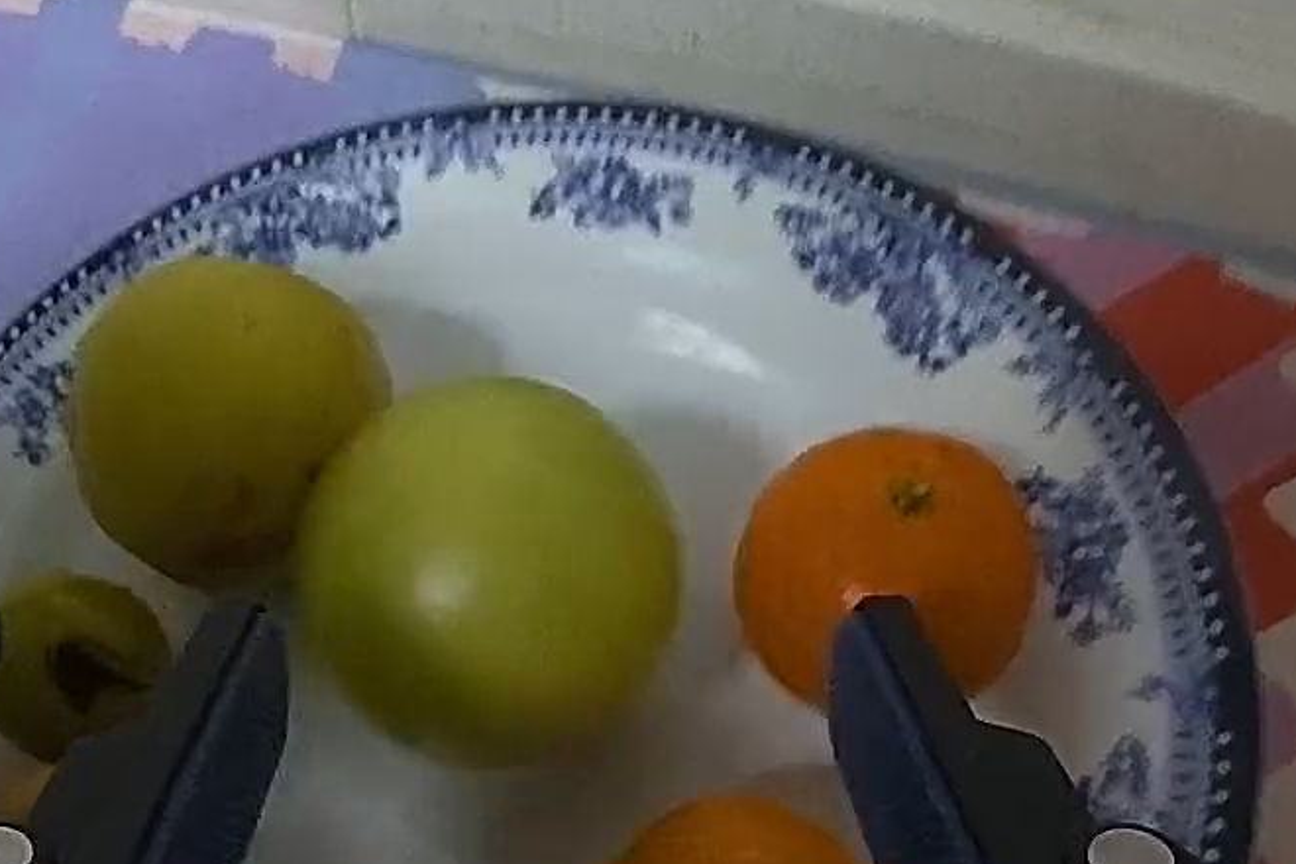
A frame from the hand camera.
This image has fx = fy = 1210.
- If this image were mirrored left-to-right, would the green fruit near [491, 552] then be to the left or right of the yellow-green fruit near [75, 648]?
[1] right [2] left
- 2
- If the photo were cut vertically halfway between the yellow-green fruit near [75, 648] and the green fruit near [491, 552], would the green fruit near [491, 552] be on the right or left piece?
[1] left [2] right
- 2
